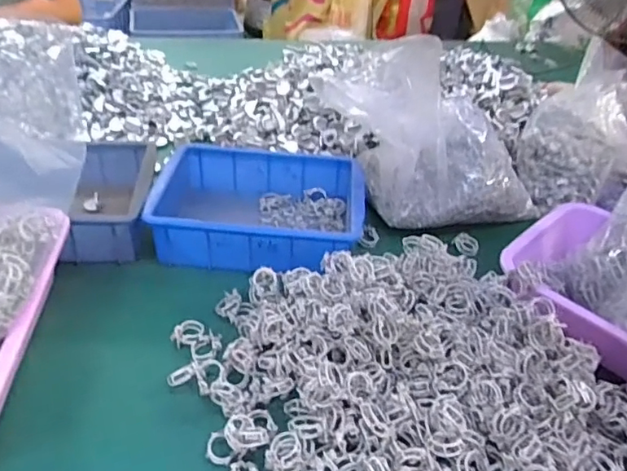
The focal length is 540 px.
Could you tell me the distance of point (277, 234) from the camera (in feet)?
1.950

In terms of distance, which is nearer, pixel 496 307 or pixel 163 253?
pixel 496 307

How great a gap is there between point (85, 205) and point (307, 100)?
0.367 m

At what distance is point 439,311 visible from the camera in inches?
21.08

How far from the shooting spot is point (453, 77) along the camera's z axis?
928 mm

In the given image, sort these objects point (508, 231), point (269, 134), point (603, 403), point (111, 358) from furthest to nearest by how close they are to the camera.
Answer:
point (269, 134), point (508, 231), point (111, 358), point (603, 403)

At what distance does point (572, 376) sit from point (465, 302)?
0.127m

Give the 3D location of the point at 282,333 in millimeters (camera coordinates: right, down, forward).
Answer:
(-30, 92, 507)

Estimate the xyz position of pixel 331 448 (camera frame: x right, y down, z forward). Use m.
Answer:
(0.014, 0.172, 0.436)

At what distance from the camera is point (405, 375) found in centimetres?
49.7

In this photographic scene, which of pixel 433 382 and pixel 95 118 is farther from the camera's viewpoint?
pixel 95 118

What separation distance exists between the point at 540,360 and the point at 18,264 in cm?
45.1

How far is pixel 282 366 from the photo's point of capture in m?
0.485

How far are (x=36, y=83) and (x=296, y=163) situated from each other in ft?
1.432

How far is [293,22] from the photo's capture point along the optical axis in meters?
2.447

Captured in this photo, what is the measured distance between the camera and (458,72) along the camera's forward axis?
0.935 metres

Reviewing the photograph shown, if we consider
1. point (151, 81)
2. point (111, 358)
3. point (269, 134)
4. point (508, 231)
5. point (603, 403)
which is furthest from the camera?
point (151, 81)

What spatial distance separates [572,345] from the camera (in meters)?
0.470

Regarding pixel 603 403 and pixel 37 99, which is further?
pixel 37 99

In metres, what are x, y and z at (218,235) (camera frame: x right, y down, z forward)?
(-0.105, -0.001, 0.595)

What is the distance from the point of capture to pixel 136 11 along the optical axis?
8.392 ft

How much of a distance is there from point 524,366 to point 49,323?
1.517 ft

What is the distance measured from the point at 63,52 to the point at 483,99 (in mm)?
667
